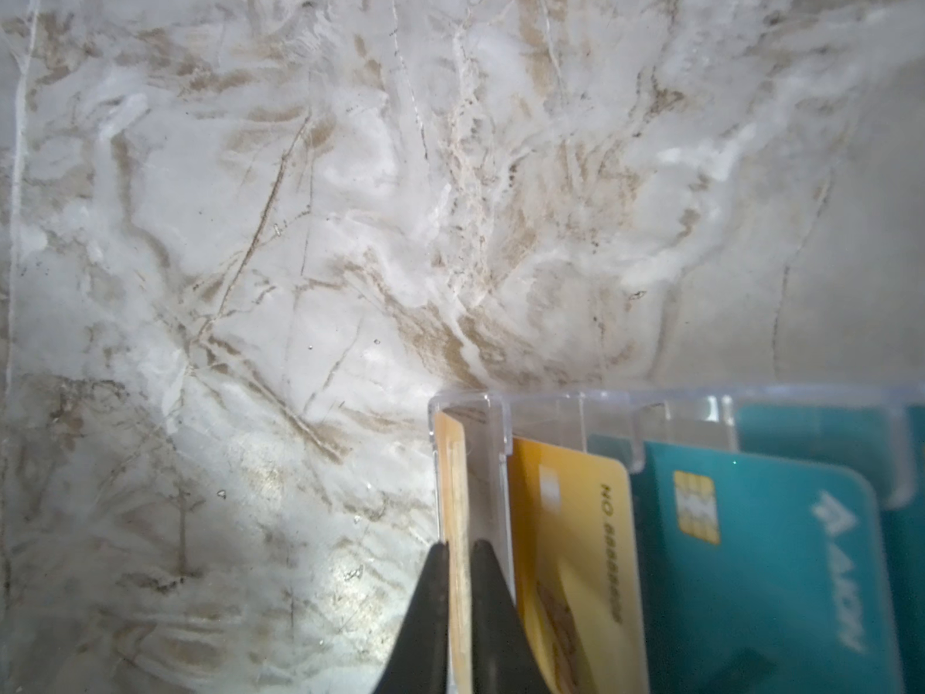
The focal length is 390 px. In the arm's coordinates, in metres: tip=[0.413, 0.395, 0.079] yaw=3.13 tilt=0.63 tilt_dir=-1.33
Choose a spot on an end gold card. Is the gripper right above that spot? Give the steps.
End gold card: at (454, 478)
Going straight down, the gripper lands at: (483, 503)
Error right in the image: about -0.009 m
Error up in the image: about 0.010 m
Image right, in the arm's axes = (cos(yaw), sin(yaw)) = (cos(3.13), sin(3.13)) = (-1.000, 0.012)
Image up, in the arm's axes = (-sin(yaw), cos(yaw)) = (-0.012, -1.000)
Move = error right * image right + error up * image up = -0.009 * (-1.000, 0.012) + 0.010 * (-0.012, -1.000) = (0.009, -0.010) m
New position = tip + move = (0.413, 0.395) + (0.009, -0.010) = (0.422, 0.385) m
Distance to move = sqrt(0.009^2 + (-0.010)^2) = 0.013 m
Lined up (within 0.02 m)? 0.013 < 0.02, so yes
